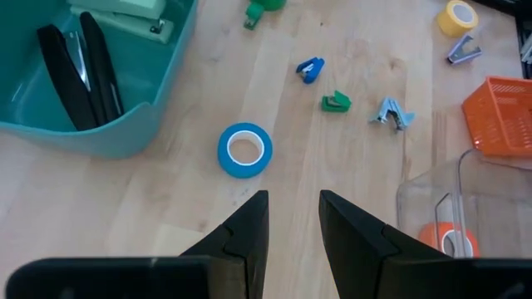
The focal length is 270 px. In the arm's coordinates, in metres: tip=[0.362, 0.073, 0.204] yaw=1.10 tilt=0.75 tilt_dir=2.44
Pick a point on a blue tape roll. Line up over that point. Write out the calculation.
Blue tape roll: pixel (246, 131)
Spot straight below the gripper: (238, 236)
Error right in the image ~ 0.001 m
Error up in the image ~ 0.115 m
Image right, in the arm's axes = (cos(yaw), sin(yaw)) = (cos(1.10), sin(1.10)) = (0.454, 0.891)
Image up, in the arm's axes = (-sin(yaw), cos(yaw)) = (-0.891, 0.454)
Move = error right * image right + error up * image up = 0.001 * (0.454, 0.891) + 0.115 * (-0.891, 0.454) = (-0.102, 0.053) m
Goal = tip + move = (0.362, 0.073) + (-0.102, 0.053) = (0.260, 0.126) m
Distance to move = sqrt((-0.102)**2 + 0.053**2) = 0.115 m
Lined up already (within 0.02 m)? 0.115 >= 0.02, so no
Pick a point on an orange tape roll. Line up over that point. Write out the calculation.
Orange tape roll: pixel (444, 232)
Spot straight below the gripper: (238, 236)
Error right in the image ~ 0.250 m
Error up in the image ~ 0.006 m
Image right, in the arm's axes = (cos(yaw), sin(yaw)) = (cos(1.10), sin(1.10)) = (0.454, 0.891)
Image up, in the arm's axes = (-sin(yaw), cos(yaw)) = (-0.891, 0.454)
Move = error right * image right + error up * image up = 0.250 * (0.454, 0.891) + 0.006 * (-0.891, 0.454) = (0.108, 0.225) m
Goal = tip + move = (0.362, 0.073) + (0.108, 0.225) = (0.470, 0.298) m
Distance to move = sqrt(0.108**2 + 0.225**2) = 0.250 m
Lined up already (within 0.02 m)? 0.250 >= 0.02, so no
